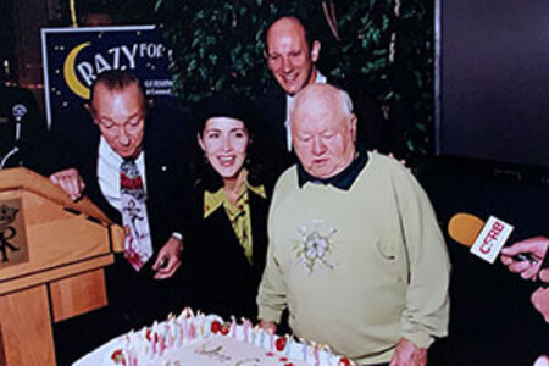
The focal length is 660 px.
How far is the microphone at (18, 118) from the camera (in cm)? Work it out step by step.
Edge pixels: (16, 104), (19, 141)
Actual size parallel to the image plane ≈ 12.3 cm
Size in pixels = √((19 - 16)² + (141 - 104)²) = 37 px
Distance from the camera = focal length · actual size / size in pixels = 660 · 12.3 / 37 = 219.4 cm
